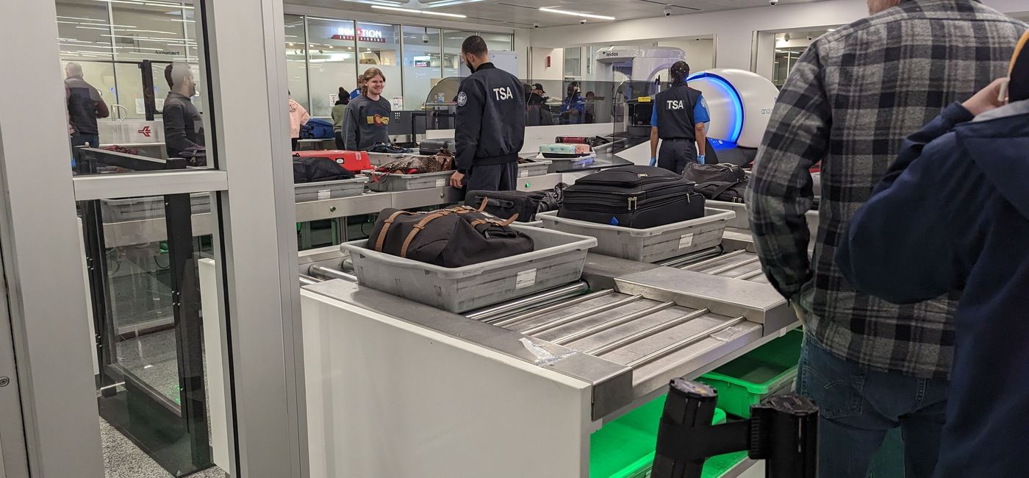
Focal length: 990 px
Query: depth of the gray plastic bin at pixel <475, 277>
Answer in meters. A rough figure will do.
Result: Around 2.8 metres.
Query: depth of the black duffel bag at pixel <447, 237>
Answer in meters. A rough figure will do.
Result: Around 2.8 metres.
